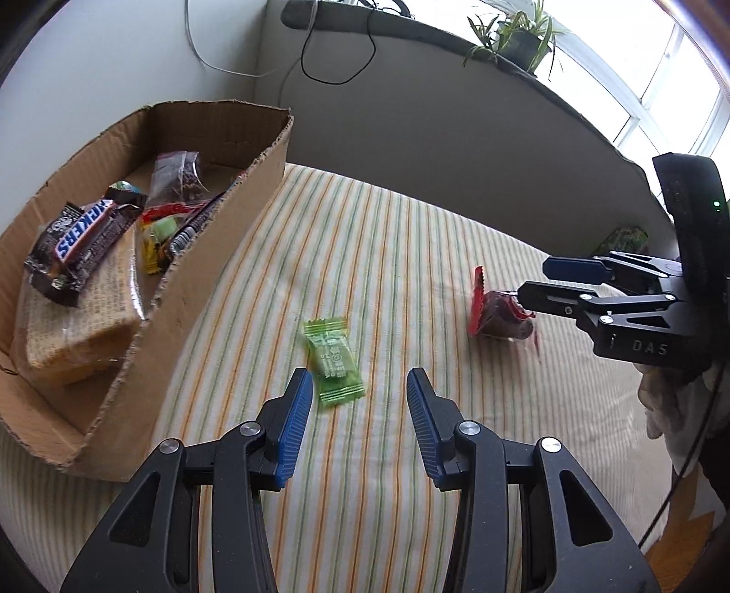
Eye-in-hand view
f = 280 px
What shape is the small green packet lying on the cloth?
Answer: Rectangular
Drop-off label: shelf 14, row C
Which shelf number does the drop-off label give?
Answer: Shelf 14
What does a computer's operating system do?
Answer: It manages the computer's hardware and lets other programs run.
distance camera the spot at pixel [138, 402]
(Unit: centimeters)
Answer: 8.0
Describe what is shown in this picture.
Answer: Black robotic grippers reach over a striped cloth where a couple of small wrapped items lie, beside an open box of packaged snacks.
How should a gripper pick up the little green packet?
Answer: Grip it gently across its narrow sides so the wrapper isn't crushed or torn.
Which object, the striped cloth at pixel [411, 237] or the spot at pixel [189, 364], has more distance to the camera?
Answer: striped cloth at pixel [411, 237]
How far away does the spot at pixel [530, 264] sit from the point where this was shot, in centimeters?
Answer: 25.7
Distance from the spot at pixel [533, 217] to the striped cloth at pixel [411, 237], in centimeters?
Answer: 64.3
